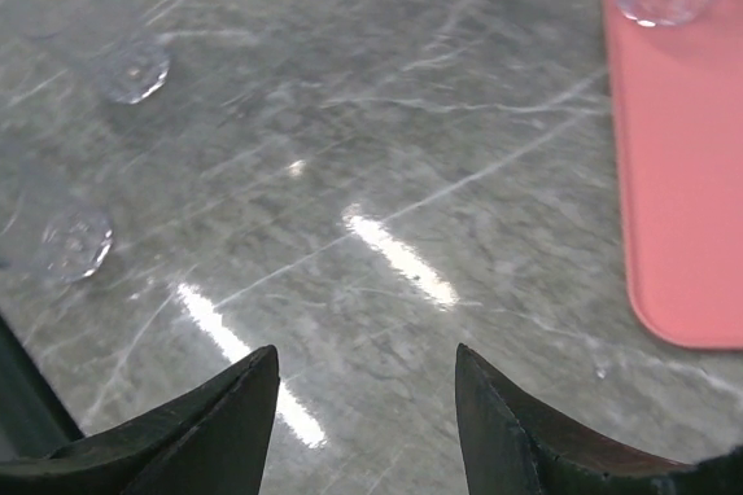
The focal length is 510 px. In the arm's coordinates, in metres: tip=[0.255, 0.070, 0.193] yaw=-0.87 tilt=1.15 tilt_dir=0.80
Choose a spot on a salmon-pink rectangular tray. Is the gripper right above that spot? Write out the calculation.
Salmon-pink rectangular tray: at (699, 86)
Where the gripper would land: (437, 400)
Offset right in the image ≈ 0.179 m
Offset up in the image ≈ 0.200 m
Image right, in the arm's axes = (cos(yaw), sin(yaw)) = (cos(-0.87), sin(-0.87)) = (0.645, -0.764)
Image up, in the arm's axes = (-sin(yaw), cos(yaw)) = (0.764, 0.645)
Move = offset right × image right + offset up × image up = 0.179 × (0.645, -0.764) + 0.200 × (0.764, 0.645) = (0.268, -0.008) m
Goal = tip + move = (0.255, 0.070) + (0.268, -0.008) = (0.523, 0.062) m
Distance to move = √(0.268² + (-0.008)²) = 0.268 m
Lined up (within 0.02 m)? 0.268 ≥ 0.02, so no
